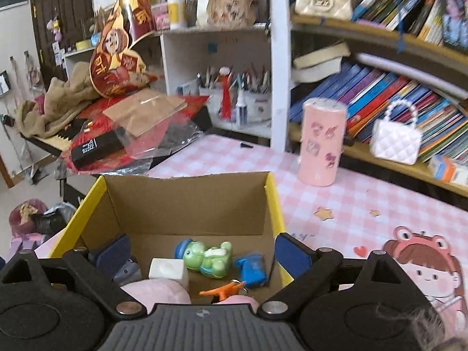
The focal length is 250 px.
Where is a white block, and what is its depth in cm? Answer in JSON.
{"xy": [174, 270], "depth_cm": 28.1}
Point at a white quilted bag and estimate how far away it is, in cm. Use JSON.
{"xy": [394, 141], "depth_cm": 43.6}
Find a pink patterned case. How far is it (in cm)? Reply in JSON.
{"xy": [324, 115], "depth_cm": 40.4}
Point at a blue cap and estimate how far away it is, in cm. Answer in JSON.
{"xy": [180, 249], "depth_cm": 32.6}
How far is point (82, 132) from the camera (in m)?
0.758
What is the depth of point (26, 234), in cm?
109.0
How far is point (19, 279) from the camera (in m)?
0.064
